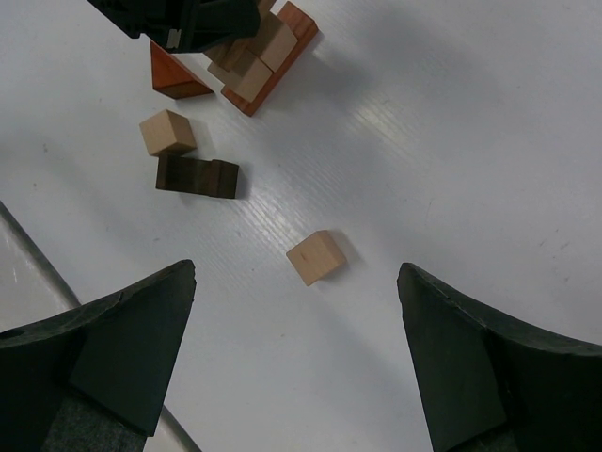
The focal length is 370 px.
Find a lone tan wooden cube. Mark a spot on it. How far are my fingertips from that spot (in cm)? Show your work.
Where the fingertips would meet: at (295, 270), depth ~ 14.9 cm
Lone tan wooden cube: at (317, 257), depth ~ 26.8 cm
Forward = object depth - fingertip depth = 26.8 - 14.9 = 11.9 cm
Right of the fingertips ~ 1.2 cm
Down from the fingertips ~ 0.6 cm
Total distance = sqrt(forward**2 + right**2 + down**2) = sqrt(11.9**2 + 1.2**2 + 0.6**2) = 12.0 cm
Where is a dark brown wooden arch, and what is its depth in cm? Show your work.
Location: (195, 176)
Edges: (157, 170), (237, 181)
Size in the image = sqrt((237 - 157)**2 + (181 - 170)**2) = 81 px
Real size ~ 6.5 cm
Depth = focal length * real size / size in the image = 370 * 6.5 / 81 = 29.7 cm
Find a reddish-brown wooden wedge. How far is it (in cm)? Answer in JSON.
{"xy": [175, 80], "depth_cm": 29.8}
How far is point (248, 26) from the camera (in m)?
0.22
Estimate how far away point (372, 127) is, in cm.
28.3
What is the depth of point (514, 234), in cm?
25.7
